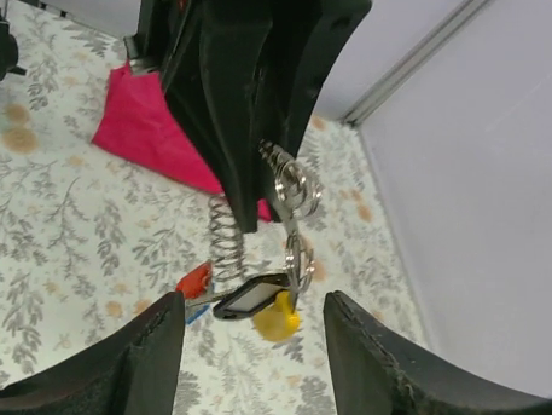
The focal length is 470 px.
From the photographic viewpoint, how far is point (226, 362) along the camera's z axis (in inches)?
22.27

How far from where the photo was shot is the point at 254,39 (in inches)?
6.05

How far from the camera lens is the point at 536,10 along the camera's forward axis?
2.704 feet

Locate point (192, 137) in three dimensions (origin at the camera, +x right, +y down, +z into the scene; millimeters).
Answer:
(-41, -34, 235)

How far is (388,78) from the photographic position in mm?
1038

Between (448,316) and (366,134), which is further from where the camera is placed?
(366,134)

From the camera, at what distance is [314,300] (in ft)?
2.346

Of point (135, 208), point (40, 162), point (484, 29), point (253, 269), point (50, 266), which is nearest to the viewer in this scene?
point (50, 266)

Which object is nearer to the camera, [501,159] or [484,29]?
[501,159]

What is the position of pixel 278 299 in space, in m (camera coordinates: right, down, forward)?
(0.001, 0.039, 0.201)

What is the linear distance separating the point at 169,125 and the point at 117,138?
0.282ft

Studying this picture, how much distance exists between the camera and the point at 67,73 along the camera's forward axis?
655mm

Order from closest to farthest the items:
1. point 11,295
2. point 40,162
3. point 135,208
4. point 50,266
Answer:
point 11,295 → point 50,266 → point 40,162 → point 135,208

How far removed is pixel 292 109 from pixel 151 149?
0.490 m

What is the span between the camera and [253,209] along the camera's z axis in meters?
0.225

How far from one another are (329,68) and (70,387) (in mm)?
152

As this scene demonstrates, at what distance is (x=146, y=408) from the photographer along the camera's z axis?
97 mm

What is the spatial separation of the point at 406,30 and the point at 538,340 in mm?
609

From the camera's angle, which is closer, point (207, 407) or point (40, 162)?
point (207, 407)

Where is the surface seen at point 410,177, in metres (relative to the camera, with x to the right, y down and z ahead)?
(0.270, -0.060, 0.973)

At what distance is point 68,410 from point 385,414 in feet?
0.170

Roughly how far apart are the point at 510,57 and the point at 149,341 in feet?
2.988

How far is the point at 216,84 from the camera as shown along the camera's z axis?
0.168 m
